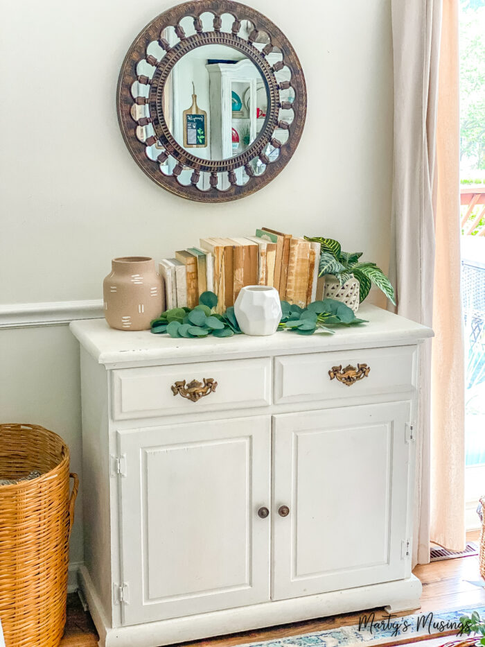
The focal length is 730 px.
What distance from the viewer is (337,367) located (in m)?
2.02

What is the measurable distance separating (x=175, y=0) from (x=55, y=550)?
1623 millimetres

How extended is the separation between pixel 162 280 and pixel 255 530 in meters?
0.75

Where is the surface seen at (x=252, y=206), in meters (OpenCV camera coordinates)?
(0.03, -0.38, 2.37)

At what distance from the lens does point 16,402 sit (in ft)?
7.27

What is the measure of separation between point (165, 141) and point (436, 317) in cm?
110

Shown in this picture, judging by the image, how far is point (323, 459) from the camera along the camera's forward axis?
207 cm

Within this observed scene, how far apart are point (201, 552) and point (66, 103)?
133 cm

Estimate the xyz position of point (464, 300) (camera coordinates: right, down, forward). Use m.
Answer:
(0.85, -0.09, 2.78)

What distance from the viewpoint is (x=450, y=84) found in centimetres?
241

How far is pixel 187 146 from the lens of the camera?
222cm

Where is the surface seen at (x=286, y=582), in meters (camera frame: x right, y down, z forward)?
(0.13, 0.75, 2.10)

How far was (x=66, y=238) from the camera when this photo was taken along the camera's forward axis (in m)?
2.18

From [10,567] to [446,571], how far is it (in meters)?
1.43

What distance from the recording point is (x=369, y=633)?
2.10 meters

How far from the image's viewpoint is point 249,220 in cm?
237

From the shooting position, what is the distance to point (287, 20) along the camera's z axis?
229cm

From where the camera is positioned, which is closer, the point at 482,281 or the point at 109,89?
the point at 109,89

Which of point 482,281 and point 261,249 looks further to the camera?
point 482,281

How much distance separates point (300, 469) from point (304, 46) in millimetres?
1327

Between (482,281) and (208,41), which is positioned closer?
(208,41)
